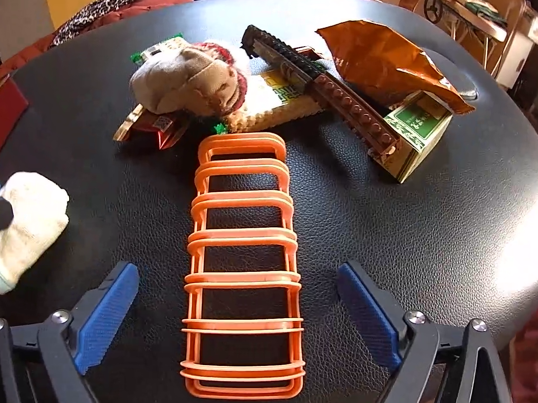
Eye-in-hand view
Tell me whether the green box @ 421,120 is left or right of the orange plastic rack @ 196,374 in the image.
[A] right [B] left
[A] right
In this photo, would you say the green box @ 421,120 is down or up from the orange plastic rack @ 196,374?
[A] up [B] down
[A] up
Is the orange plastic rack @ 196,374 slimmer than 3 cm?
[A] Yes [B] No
[B] No
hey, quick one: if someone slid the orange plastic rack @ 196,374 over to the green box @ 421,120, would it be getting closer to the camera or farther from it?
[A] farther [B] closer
[A] farther
